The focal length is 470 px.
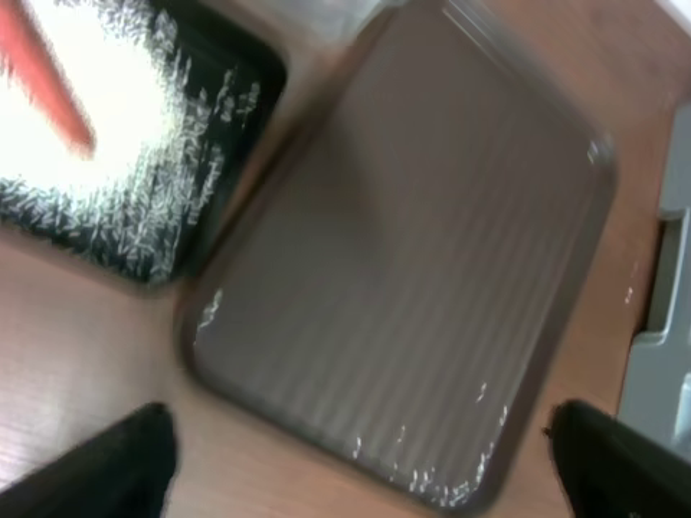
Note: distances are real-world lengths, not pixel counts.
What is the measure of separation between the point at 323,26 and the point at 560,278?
1.044 ft

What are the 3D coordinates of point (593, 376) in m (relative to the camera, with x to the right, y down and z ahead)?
(0.252, 0.119, 0.462)

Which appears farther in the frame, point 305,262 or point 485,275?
point 485,275

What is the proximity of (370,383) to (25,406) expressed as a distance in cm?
22.4

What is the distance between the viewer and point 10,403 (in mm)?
276

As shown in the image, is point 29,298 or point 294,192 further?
point 294,192

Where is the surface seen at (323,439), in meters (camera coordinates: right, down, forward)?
(-0.016, 0.133, 0.343)

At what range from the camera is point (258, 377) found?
0.330 m

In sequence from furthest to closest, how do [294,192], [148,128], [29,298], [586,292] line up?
[586,292] → [294,192] → [148,128] → [29,298]

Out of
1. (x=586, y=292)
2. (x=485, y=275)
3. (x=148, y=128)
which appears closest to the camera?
(x=148, y=128)

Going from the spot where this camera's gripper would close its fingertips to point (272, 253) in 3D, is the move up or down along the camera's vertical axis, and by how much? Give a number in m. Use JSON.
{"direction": "up", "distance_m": 0.038}

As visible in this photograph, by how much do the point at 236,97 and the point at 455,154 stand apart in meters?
0.194

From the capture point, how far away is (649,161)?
0.531 metres

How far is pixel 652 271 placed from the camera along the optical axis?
512 mm

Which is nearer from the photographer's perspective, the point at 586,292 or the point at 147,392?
the point at 147,392

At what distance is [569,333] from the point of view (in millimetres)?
456

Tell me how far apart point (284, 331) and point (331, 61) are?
0.218 meters

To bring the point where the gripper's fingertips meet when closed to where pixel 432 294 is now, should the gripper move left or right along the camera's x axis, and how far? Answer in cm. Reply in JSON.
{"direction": "right", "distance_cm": 7.1}

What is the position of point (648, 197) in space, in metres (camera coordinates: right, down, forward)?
(0.349, -0.071, 0.524)

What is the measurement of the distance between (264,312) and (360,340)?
0.257 ft

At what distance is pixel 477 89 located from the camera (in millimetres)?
435

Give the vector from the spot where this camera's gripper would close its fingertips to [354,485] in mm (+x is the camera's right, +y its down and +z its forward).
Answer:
(5, 137, 255)

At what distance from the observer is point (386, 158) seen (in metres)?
0.388

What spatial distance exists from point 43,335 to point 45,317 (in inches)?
0.44

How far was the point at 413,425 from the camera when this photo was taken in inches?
14.66

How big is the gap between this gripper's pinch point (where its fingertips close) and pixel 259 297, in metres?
0.249

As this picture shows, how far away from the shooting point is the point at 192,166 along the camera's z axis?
0.325 meters
